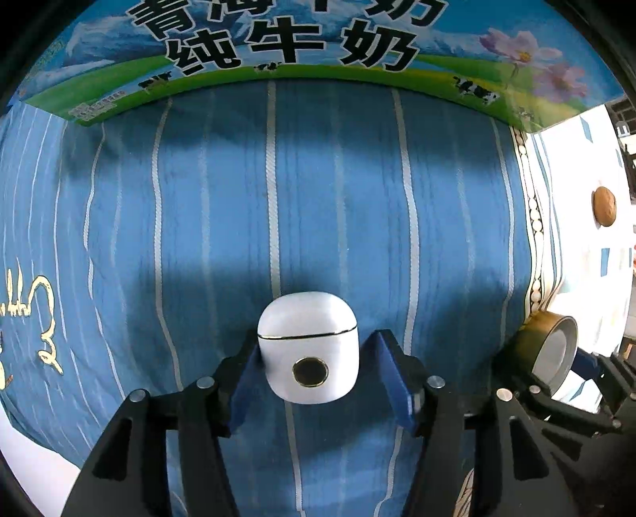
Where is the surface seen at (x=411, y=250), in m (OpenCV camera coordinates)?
(0.043, -0.009, 0.107)

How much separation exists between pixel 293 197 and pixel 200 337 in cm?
8.2

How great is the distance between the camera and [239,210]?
4.12 inches

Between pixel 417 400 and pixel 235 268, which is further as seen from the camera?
pixel 235 268

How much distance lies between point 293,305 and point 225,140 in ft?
0.280

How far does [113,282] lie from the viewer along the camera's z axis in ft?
0.351

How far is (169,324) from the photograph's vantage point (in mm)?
109

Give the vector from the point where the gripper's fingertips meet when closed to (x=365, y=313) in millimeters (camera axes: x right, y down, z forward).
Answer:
(22, -15, -22)

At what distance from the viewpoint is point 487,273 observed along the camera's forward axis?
107mm

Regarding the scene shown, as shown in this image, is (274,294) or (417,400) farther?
(274,294)

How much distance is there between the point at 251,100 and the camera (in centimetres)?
9.9

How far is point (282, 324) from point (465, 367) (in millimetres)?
105

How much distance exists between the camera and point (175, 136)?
0.328 feet

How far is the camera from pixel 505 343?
0.112 metres

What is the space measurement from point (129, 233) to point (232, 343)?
8.4 centimetres

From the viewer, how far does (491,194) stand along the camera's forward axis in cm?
10.4

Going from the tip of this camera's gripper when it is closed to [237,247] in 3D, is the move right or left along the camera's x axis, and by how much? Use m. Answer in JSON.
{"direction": "left", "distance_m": 0.037}

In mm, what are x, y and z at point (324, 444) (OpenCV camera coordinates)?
(3, 101, 115)

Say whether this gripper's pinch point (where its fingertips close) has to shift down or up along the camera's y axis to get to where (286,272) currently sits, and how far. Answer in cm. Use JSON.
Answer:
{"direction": "up", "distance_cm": 3.4}

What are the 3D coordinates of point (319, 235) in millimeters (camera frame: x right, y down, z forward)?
(0, -15, 106)

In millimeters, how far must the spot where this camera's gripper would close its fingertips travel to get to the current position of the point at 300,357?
36

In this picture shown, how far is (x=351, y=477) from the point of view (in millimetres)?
118

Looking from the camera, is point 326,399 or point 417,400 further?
point 326,399
